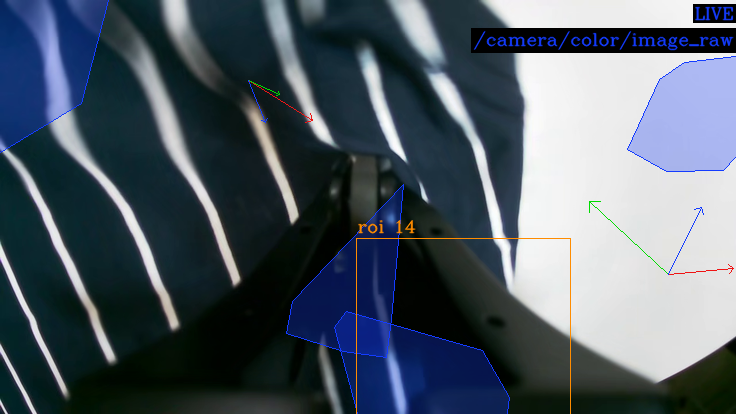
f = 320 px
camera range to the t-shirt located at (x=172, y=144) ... 11.7 cm.
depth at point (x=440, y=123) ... 12.2 cm.
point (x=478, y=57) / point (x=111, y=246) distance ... 15.8 cm.
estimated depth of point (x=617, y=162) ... 12.5 cm.
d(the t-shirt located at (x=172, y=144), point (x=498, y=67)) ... 12.4 cm.
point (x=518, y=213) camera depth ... 12.8 cm.
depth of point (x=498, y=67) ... 11.5 cm.
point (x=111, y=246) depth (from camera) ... 12.3 cm.
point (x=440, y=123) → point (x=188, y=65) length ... 9.6 cm.
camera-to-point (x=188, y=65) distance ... 11.5 cm.
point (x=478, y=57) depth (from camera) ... 11.4 cm.
